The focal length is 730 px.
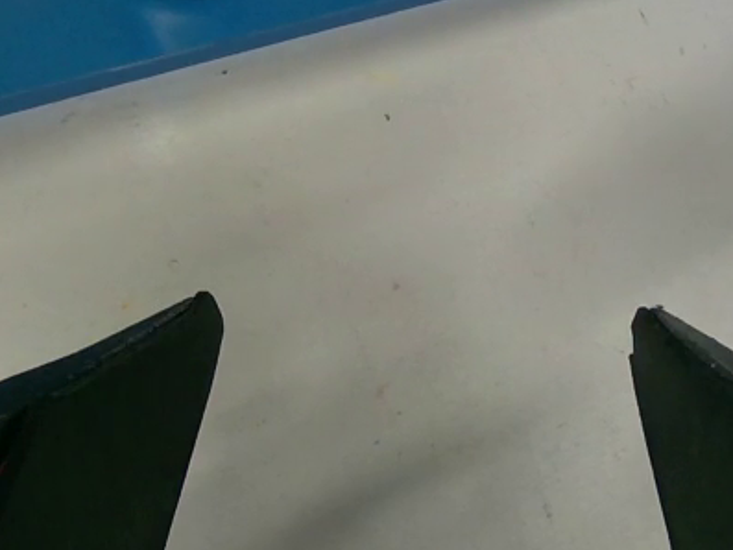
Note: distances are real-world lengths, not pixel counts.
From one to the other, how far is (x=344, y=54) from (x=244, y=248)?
101mm

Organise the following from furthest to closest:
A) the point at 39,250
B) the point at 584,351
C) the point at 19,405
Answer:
1. the point at 584,351
2. the point at 39,250
3. the point at 19,405

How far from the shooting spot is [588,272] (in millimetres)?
315

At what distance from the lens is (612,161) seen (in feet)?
1.115

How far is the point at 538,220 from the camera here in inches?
12.46

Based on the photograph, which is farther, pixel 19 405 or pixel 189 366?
pixel 189 366

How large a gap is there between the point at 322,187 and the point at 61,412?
0.202m

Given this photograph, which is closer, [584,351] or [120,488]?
[120,488]

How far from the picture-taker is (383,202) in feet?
0.973

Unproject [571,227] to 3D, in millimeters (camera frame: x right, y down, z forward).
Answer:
(93, -21, 320)

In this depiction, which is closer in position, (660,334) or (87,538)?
(87,538)

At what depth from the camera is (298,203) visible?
28.5cm

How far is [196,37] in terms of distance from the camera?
0.937ft

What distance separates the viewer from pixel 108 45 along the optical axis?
274 mm

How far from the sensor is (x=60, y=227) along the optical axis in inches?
10.15

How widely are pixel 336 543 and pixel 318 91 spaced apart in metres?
0.176

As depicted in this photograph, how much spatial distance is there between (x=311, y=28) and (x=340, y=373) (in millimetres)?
148

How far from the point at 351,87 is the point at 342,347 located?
114 millimetres

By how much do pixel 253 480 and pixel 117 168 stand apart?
0.396 feet

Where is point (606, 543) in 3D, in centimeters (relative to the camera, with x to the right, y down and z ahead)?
(9.3, 10.4, 27.7)

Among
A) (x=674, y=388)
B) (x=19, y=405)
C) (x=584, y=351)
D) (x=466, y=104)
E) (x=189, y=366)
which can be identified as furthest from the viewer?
(x=466, y=104)

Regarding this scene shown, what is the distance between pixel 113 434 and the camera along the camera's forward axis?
11.2 cm

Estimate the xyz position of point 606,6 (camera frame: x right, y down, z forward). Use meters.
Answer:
(0.131, -0.147, 0.375)
